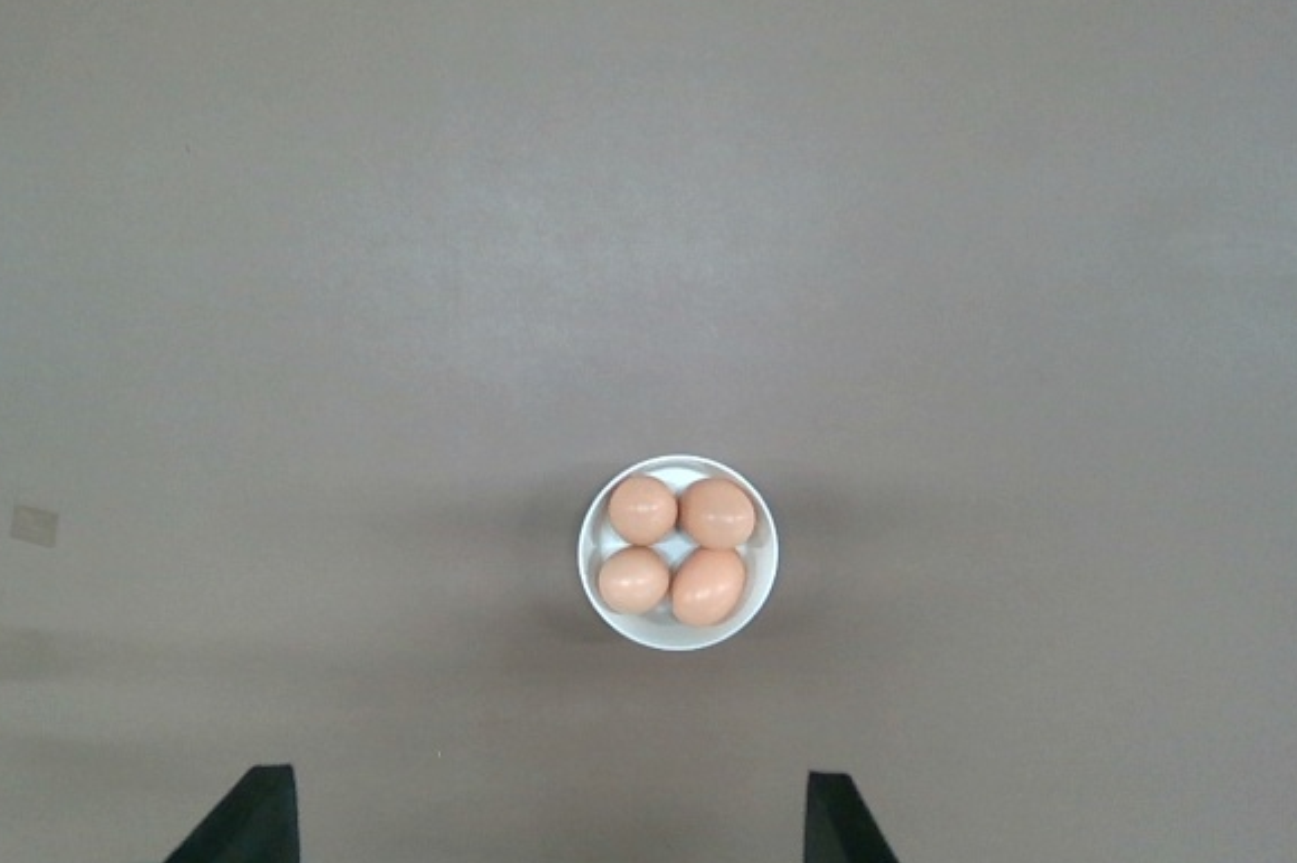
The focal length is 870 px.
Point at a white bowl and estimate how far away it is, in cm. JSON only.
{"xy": [658, 629], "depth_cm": 53.5}
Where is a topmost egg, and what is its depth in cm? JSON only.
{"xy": [642, 510], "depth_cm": 51.0}
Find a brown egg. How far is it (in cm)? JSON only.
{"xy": [707, 589], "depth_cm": 51.8}
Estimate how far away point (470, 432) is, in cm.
55.5
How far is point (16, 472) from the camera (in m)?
0.555
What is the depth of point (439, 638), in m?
0.573
